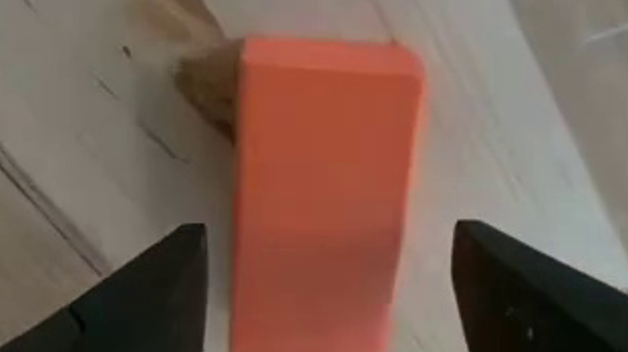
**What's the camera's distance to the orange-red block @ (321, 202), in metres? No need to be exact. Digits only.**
0.11

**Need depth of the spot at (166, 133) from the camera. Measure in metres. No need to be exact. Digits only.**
0.12

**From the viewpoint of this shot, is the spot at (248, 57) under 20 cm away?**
Yes

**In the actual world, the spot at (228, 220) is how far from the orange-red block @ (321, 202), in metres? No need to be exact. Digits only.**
0.03

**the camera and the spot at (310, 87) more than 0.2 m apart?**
No

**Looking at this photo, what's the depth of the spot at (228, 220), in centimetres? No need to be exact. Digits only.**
13

